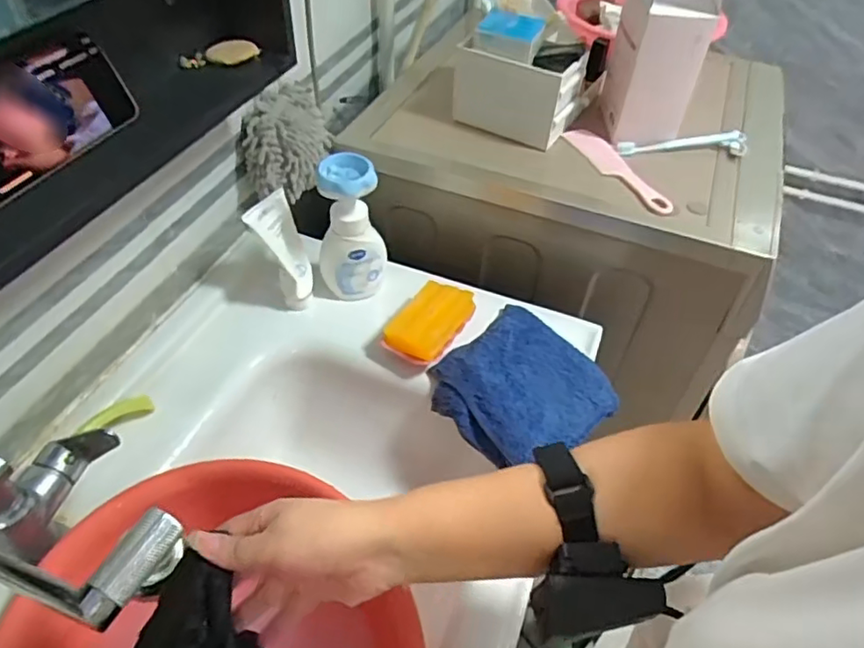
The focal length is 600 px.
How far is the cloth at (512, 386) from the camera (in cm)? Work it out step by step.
Edge pixels: (472, 339), (578, 445)
Physical size ≈ 17.9 cm
Size in pixels = √((578 - 472)² + (445 - 339)²) = 150 px
Distance from the camera = focal length · physical size / size in pixels = 600 · 17.9 / 150 = 71.6 cm
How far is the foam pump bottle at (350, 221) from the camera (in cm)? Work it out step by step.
Edge pixels: (349, 152), (354, 300)
Physical size ≈ 19.0 cm
Size in pixels = √((354 - 349)² + (300 - 152)²) = 148 px
Distance from the camera = focal length · physical size / size in pixels = 600 · 19.0 / 148 = 77.0 cm
